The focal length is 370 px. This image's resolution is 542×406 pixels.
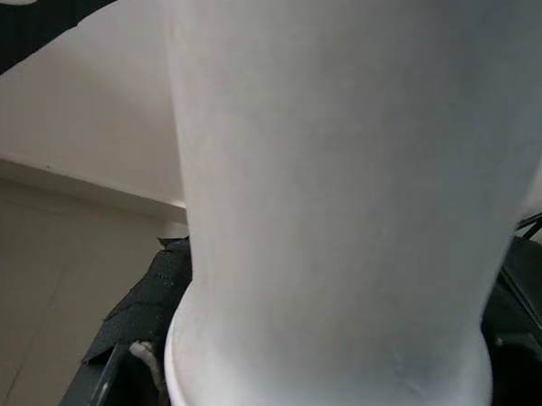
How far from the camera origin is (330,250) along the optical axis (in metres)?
0.053

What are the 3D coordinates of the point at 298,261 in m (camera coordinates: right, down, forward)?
(0.004, 0.009, 0.054)

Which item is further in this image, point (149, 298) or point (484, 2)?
point (149, 298)

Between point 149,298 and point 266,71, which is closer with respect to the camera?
point 266,71

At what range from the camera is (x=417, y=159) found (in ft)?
0.163

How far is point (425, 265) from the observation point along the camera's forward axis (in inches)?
2.20

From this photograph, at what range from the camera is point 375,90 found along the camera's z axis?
0.047 m

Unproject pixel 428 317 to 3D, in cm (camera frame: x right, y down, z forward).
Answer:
(2.6, 1.9, 6.0)

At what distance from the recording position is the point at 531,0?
0.043 m

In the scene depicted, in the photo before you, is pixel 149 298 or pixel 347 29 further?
pixel 149 298

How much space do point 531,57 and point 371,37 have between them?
2.0 cm

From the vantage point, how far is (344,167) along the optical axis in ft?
0.164

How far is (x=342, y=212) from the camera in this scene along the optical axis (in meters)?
0.052

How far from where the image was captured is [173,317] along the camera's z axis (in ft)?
0.213

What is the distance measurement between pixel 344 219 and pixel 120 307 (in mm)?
44

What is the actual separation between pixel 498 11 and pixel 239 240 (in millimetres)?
45

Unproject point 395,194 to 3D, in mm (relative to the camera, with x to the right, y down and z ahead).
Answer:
(17, -1, 51)

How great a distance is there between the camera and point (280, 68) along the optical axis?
4.7 cm
